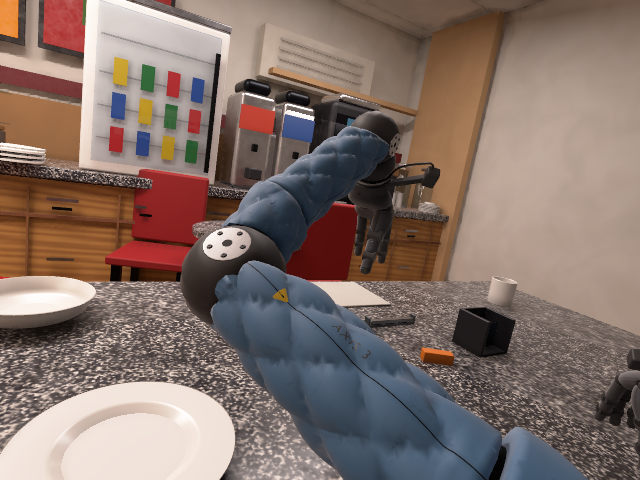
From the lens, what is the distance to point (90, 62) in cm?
218.1

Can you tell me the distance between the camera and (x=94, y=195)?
2362mm

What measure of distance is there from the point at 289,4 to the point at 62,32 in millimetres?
2019

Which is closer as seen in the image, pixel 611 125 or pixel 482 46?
pixel 611 125

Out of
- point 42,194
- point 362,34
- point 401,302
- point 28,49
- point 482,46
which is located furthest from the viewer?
point 362,34

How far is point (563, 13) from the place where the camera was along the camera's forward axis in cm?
311.4

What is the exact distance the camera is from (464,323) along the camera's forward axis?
0.967m

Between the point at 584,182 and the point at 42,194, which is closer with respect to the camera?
the point at 42,194

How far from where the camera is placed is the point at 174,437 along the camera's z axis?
0.502 m

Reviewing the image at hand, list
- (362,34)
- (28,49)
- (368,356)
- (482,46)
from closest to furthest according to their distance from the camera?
(368,356)
(28,49)
(482,46)
(362,34)

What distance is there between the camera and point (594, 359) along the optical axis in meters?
1.039

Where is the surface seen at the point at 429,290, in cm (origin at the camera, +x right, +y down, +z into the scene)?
(43.0, 19.8, 147.1)

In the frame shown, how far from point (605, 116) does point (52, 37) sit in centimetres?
419.3

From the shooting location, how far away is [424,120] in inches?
166.32

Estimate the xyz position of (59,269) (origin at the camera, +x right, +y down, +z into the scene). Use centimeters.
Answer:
(-164.4, 18.6, 236.5)

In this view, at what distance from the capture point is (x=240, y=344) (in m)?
0.274

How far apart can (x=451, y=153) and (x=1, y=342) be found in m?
3.886

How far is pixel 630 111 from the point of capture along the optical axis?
2675 mm

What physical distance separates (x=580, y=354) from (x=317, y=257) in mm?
1377

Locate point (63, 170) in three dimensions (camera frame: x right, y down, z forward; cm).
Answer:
(-151.6, -41.1, 221.5)

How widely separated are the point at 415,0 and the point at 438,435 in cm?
429.6

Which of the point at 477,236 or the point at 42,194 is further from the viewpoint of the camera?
the point at 477,236

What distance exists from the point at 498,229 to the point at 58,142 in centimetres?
373.9
